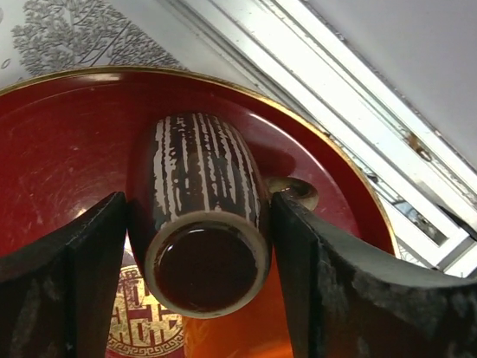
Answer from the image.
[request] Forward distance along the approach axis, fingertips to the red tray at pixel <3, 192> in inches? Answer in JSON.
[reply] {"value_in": 1.2}
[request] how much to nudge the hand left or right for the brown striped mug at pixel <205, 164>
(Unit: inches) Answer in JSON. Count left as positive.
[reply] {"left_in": -0.1}
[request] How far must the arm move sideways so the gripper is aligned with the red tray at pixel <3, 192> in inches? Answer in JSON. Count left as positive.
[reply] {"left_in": 4.2}
